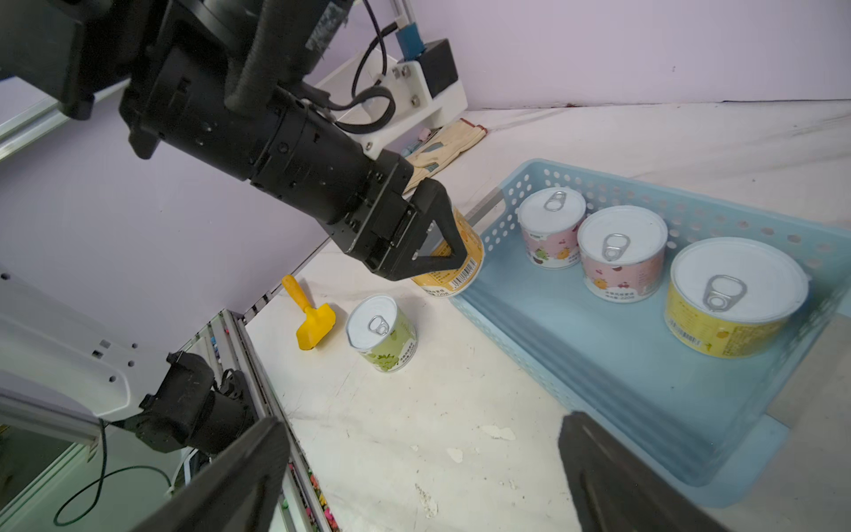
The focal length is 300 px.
the green-labelled can at pixel column 379, row 327 longest dimension (m): 0.093
range to the basket at pixel column 681, row 403 (m): 0.249
depth to the green-labelled can at pixel column 379, row 327 (m): 0.364
